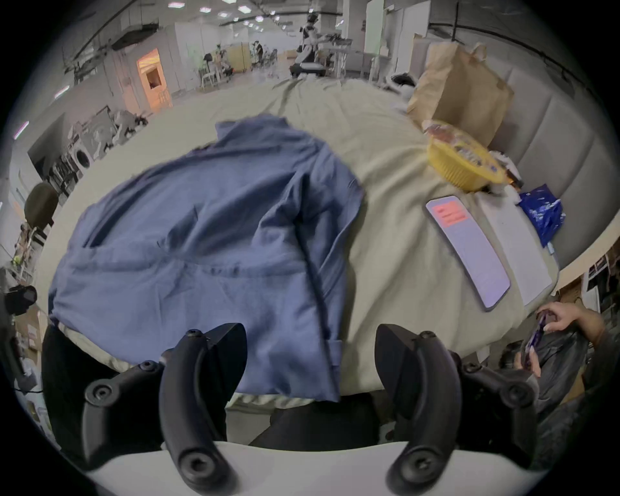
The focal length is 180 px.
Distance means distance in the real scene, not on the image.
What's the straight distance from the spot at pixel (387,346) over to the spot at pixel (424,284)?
about 10.1 centimeters

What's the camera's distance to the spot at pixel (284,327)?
about 13.7 centimeters

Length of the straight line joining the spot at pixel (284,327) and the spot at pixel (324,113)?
about 44.3 centimeters

